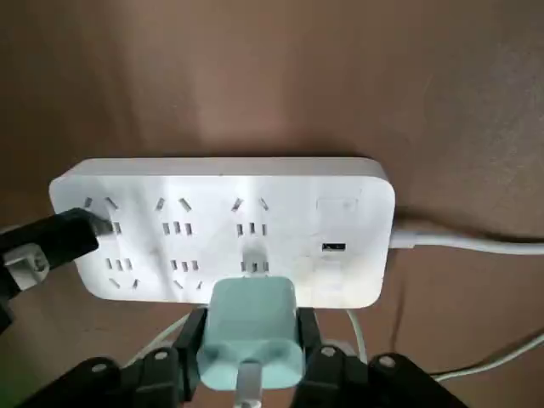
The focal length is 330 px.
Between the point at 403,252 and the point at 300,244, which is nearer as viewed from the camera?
the point at 300,244

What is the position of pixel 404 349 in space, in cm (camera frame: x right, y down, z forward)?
(10.2, 11.2, 25.4)

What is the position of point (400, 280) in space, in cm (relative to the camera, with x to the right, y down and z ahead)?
(8.7, 5.1, 22.3)

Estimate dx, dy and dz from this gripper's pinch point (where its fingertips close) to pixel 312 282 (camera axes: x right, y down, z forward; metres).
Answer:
(0.031, -0.010, 0.034)

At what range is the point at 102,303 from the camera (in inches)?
9.78

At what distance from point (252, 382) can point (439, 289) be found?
161 millimetres

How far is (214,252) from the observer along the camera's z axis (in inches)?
7.24

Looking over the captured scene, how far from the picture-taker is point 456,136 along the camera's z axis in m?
0.175

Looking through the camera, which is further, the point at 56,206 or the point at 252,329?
the point at 56,206

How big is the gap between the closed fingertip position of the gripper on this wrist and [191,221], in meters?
0.061

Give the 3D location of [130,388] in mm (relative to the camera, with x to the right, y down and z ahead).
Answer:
(-37, 47, 85)

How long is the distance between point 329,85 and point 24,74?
0.160 m

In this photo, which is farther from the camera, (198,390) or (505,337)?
(198,390)

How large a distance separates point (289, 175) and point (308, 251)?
45mm

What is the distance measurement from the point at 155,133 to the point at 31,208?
0.104m

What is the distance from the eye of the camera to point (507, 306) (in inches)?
8.99

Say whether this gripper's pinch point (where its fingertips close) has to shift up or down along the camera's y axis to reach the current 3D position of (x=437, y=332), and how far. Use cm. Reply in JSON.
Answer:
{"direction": "down", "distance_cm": 4.0}

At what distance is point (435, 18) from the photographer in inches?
5.92

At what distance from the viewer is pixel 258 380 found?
121 millimetres

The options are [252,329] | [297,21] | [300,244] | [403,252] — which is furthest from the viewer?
[403,252]

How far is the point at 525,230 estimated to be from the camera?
0.655ft

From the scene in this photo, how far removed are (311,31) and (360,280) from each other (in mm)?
134

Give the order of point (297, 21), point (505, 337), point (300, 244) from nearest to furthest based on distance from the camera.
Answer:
point (297, 21), point (300, 244), point (505, 337)

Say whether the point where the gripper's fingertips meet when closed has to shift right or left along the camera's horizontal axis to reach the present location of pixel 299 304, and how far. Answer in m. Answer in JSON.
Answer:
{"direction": "right", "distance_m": 0.024}

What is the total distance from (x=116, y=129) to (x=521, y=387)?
35.6 centimetres

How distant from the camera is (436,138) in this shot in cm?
17.6

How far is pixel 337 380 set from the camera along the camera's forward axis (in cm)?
9.0
